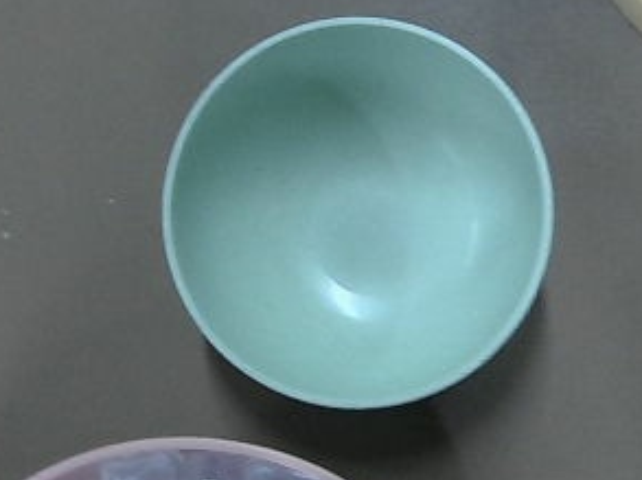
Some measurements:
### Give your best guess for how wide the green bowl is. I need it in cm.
13.5 cm wide.

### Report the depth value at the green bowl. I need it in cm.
Maybe 40.2 cm.

